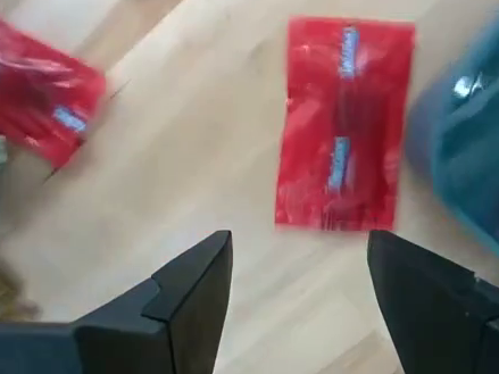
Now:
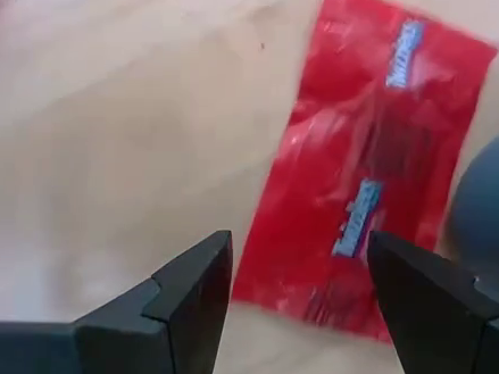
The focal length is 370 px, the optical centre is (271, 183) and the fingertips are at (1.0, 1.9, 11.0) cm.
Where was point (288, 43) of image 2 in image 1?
[274, 65]
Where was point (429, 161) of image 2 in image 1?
[381, 114]
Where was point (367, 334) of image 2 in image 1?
[364, 230]
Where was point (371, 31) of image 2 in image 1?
[323, 43]
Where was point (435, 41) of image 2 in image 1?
[369, 35]
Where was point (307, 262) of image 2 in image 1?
[314, 193]
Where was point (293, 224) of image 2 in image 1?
[301, 173]
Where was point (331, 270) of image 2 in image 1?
[330, 196]
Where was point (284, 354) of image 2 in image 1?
[315, 251]
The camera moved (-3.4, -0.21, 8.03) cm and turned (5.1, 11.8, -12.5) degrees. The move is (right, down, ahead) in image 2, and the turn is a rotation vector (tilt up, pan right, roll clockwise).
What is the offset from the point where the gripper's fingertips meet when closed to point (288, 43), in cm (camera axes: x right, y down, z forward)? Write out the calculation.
Match in image 1: (274, 65)
Lens distortion: small
With the camera's turn undone = (274, 65) rotated by (-5.1, -11.8, 12.5) degrees = (220, 94)
Parallax in x = 220 - 288 = -68 px
Pixels from centre = 220 - 271 = -51 px
Depth = (focal length * move right - pixels from centre * move ahead) / parallax = (370 * (-3.4) - (-51) * 8.03) / (-68) = (-1258 - (-409.53)) / (-68) = -848.47 / (-68) = 12.5 cm
Right of the camera = (x - centre x) * depth / focal length = (288 - 271) * 12.5 / 370 = 0.6 cm
Down from the camera = (y - centre y) * depth / focal length = (43 - 183) * 12.5 / 370 = -4.7 cm
Offset = (right, down, depth) - fingertips = (0.6, -4.7, 12.5) - (1.0, 1.9, 11.0) = (-0.4, -6.6, 1.5) cm
Between the fingers? no
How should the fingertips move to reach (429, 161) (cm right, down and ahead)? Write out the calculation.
Match in image 1: (381, 114)
Lens distortion: small
With the camera's turn undone = (381, 114) rotated by (-5.1, -11.8, 12.5) degrees = (310, 166)
Parallax in x = 310 - 429 = -119 px
Pixels from centre = 310 - 271 = 39 px
Depth = (focal length * move right - pixels from centre * move ahead) / parallax = (370 * (-3.4) - 39 * 8.03) / (-119) = (-1258 - 313.17) / (-119) = -1571.17 / (-119) = 13.2 cm
Right of the camera = (x - centre x) * depth / focal length = (429 - 271) * 13.2 / 370 = 5.6 cm
Down from the camera = (y - centre y) * depth / focal length = (161 - 183) * 13.2 / 370 = -0.8 cm
Offset = (right, down, depth) - fingertips = (5.6, -0.8, 13.2) - (1.0, 1.9, 11.0) = (4.6, -2.7, 2.2) cm
Between the fingers? no
